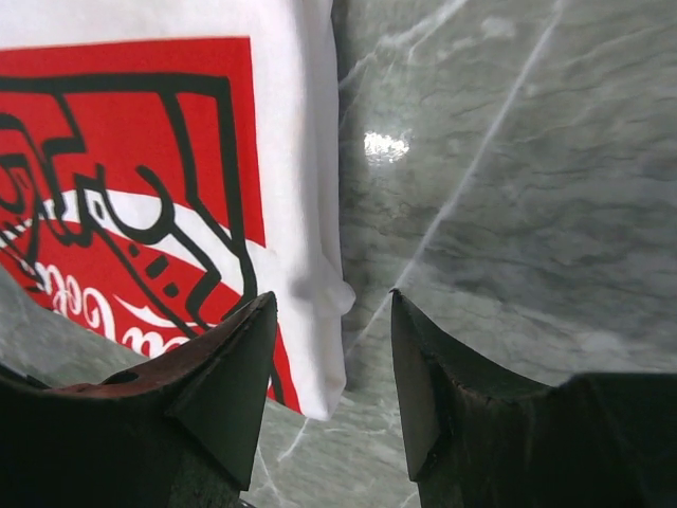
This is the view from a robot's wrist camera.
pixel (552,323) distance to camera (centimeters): 14.6
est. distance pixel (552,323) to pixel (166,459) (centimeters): 13.1
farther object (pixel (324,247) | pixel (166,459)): pixel (324,247)
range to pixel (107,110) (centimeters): 15.9
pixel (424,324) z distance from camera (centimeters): 11.1
